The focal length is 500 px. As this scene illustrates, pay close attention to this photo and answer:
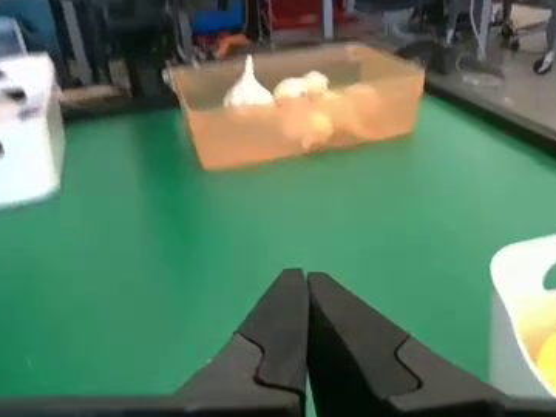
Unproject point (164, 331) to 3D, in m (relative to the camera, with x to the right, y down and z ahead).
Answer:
(-0.070, 0.076, 0.306)

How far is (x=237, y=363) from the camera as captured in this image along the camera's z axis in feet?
0.215

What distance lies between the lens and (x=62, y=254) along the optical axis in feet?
1.267

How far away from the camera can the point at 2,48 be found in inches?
89.85

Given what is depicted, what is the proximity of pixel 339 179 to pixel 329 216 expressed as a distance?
0.068 m

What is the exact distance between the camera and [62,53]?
2403 mm

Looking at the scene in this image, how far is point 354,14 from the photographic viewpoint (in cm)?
332.7

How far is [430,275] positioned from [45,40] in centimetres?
250.4

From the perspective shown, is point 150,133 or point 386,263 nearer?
point 386,263

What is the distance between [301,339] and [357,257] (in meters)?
0.293

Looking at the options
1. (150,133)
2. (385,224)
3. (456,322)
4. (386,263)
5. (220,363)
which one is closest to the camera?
(220,363)

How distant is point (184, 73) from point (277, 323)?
567 mm

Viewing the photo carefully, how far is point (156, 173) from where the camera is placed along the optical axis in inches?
19.84

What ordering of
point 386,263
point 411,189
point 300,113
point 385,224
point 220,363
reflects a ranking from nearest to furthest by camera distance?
point 220,363
point 386,263
point 385,224
point 411,189
point 300,113

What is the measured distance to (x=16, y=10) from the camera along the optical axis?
2.252 meters

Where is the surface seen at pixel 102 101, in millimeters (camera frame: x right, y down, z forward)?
(-248, -152, 696)

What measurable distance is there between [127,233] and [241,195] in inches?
4.20

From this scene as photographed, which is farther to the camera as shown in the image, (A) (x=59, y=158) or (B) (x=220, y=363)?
(A) (x=59, y=158)

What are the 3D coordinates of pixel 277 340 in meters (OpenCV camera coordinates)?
(0.000, 0.019, 0.073)

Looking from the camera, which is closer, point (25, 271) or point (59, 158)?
point (25, 271)

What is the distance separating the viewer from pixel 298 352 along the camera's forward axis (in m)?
0.070

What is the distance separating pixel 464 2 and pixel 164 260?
3.773 meters

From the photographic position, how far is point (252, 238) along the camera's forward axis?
39.1cm
